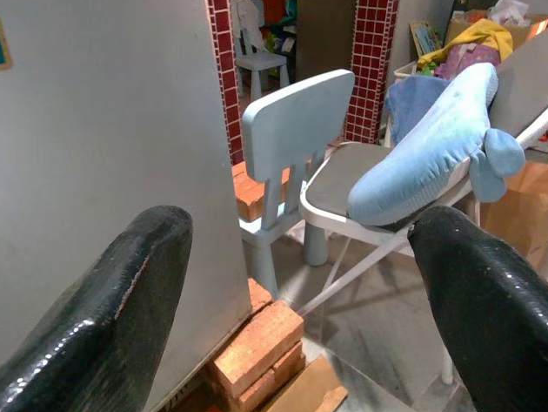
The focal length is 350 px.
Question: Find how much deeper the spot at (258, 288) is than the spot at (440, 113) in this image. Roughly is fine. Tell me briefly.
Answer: Depth difference is 0.20 m.

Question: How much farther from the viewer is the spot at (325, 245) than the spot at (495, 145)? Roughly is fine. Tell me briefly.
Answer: Roughly 0.64 m farther from the camera.

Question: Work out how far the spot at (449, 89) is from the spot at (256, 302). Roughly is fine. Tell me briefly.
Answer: Just about 0.64 m.

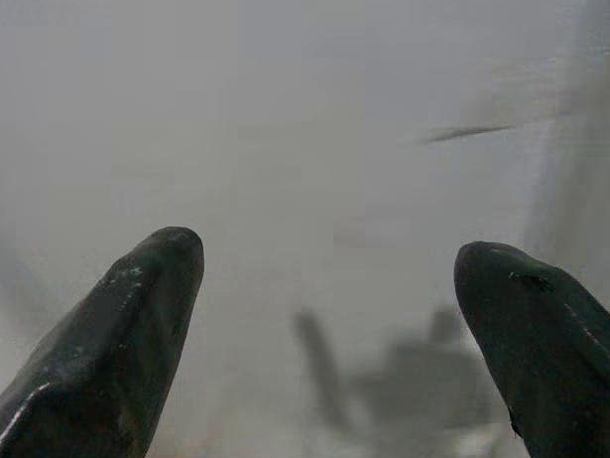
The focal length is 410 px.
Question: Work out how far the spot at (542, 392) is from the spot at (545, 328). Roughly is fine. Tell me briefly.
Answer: Just about 0.01 m.

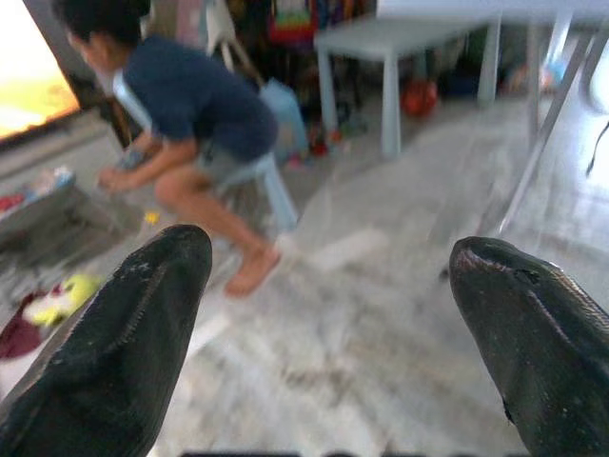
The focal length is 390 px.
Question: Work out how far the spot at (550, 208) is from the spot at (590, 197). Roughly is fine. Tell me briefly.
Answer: Just about 0.15 m.

